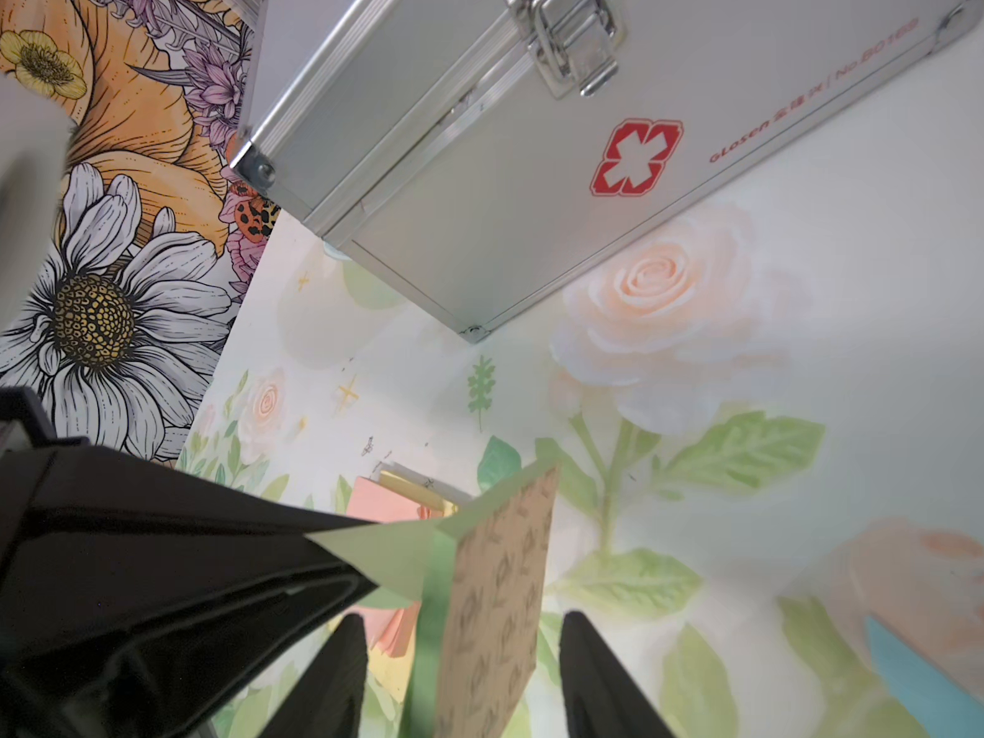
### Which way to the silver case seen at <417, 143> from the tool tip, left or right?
Left

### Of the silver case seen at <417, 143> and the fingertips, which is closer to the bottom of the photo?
The fingertips

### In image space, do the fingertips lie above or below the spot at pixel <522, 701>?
Above

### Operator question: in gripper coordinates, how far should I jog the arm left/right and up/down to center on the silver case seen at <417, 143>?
Left by 2.0 centimeters, up by 9.5 centimeters

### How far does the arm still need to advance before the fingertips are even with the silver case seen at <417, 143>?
Approximately 12.6 centimeters

